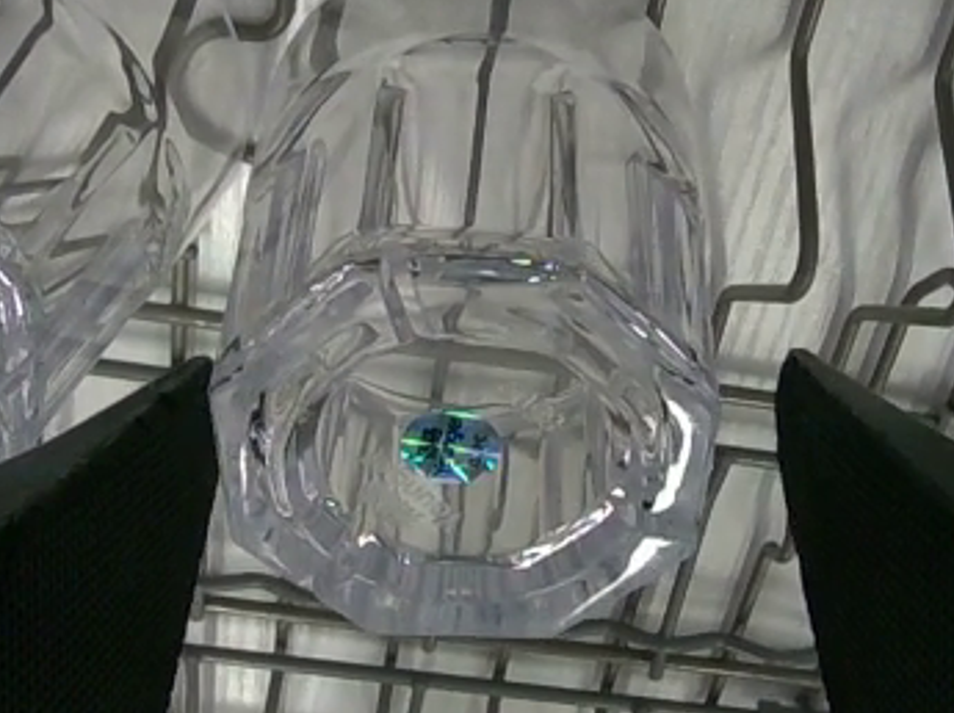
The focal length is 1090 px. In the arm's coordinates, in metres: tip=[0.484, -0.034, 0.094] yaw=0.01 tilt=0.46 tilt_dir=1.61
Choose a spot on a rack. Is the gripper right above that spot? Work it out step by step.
Rack: at (637, 678)
Going straight down, the gripper lands at: (490, 377)
Offset right in the image ≈ 0.036 m
Offset up in the image ≈ -0.143 m
Image right, in the arm's axes = (cos(yaw), sin(yaw)) = (cos(0.01), sin(0.01)) = (1.000, 0.010)
Image up, in the arm's axes = (-sin(yaw), cos(yaw)) = (-0.010, 1.000)
Move = offset right * image right + offset up * image up = 0.036 * (1.000, 0.010) + (-0.143) * (-0.010, 1.000) = (0.037, -0.143) m
Target = tip + move = (0.484, -0.034) + (0.037, -0.143) = (0.521, -0.177) m
Length of the move = sqrt(0.037^2 + (-0.143)^2) = 0.148 m
Lined up (within 0.02 m)? 0.148 >= 0.02, so no
